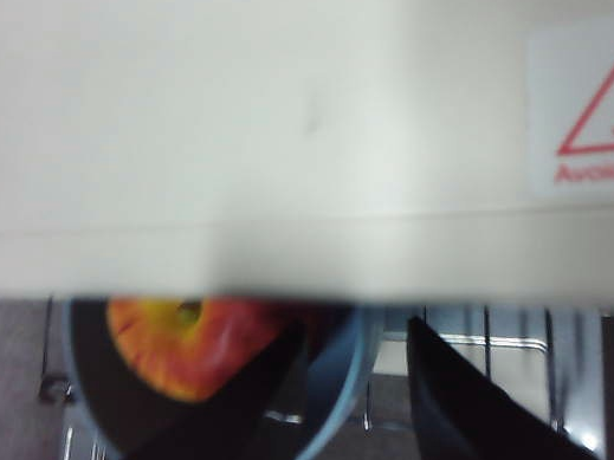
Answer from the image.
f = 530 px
Question: Would the hand remain short of the apple at (162, 343) following a 7 centimetres forward move along its axis?
Answer: No.

Question: Shift needed to aim at the apple at (162, 343), excluding any forward motion?
Answer: 5.7 centimetres to the left and 2.1 centimetres down.

